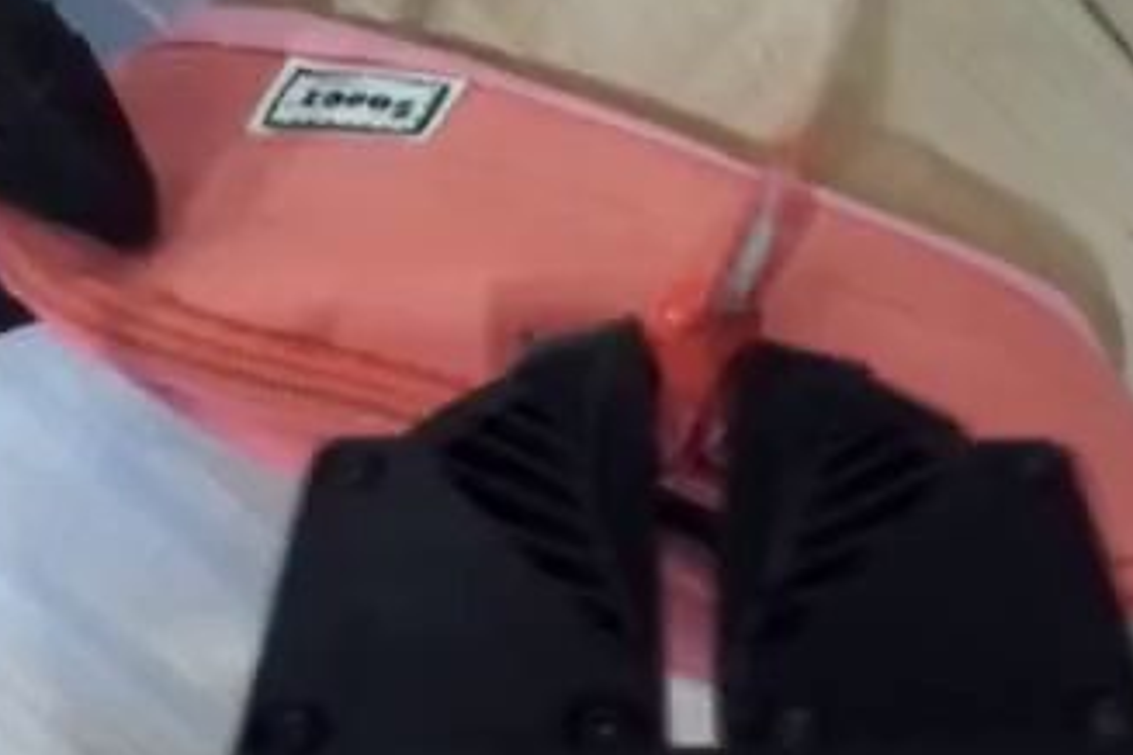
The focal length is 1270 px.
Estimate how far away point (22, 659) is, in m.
0.346
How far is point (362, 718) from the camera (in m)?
0.108
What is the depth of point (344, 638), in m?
0.117
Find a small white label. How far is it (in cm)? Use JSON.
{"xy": [330, 98], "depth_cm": 23.8}
